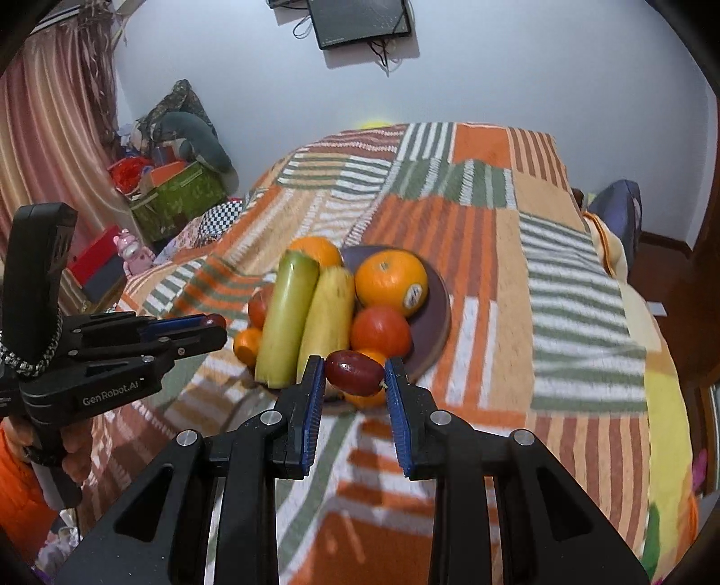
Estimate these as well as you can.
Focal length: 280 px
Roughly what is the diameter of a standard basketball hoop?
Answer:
A standard basketball hoop is about 46 centimetres (18 inches) in diameter.
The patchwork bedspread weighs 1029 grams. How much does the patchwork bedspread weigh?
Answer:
The patchwork bedspread weighs 1029 grams.
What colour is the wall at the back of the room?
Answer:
Pale bluish white
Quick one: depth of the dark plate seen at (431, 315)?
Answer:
About 22.5 cm.
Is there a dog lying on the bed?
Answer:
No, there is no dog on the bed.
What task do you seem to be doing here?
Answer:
Picking up or placing produce
